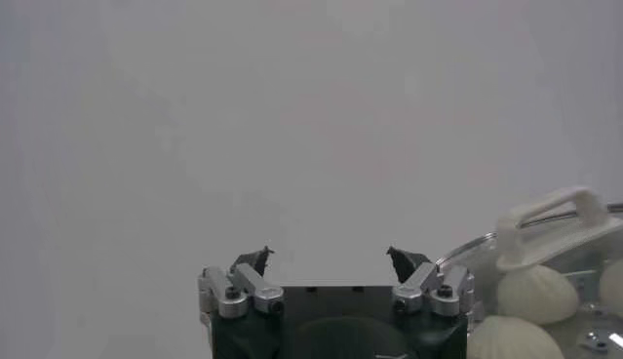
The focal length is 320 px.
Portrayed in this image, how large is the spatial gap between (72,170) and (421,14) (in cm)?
65.1

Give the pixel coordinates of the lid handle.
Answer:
[559, 229]

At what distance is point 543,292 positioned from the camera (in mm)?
326

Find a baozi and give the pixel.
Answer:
[536, 292]

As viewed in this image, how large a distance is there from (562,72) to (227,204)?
64.4 cm

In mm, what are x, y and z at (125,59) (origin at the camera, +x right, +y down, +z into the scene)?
(-303, -196, 519)

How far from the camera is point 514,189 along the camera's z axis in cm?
58.6

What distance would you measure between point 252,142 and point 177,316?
12.70 inches

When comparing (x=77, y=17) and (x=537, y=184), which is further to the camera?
(x=537, y=184)

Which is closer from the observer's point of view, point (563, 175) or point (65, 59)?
point (65, 59)

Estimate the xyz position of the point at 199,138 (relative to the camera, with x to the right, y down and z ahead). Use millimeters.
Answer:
(-186, -69, 534)

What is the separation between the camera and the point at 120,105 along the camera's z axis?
1.717ft

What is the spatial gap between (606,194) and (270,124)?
0.623m

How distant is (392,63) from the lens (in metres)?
0.561

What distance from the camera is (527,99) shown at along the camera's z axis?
1.902ft

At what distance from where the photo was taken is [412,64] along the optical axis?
56.4 centimetres

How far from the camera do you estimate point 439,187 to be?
0.566 meters

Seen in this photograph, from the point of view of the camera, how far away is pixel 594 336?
0.972 feet
